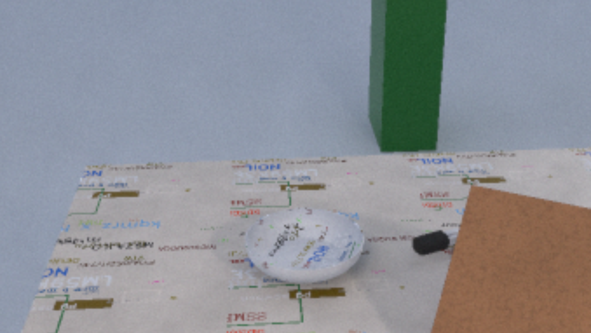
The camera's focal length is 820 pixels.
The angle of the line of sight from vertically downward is 64°.
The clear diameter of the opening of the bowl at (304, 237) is 90 millimeters.
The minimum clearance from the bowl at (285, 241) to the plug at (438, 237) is 45 millimeters.
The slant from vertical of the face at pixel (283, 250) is 88°.
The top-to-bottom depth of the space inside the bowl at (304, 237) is 20 millimeters.
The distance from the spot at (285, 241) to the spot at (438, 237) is 124 millimeters.
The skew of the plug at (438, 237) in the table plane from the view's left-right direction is 25°.
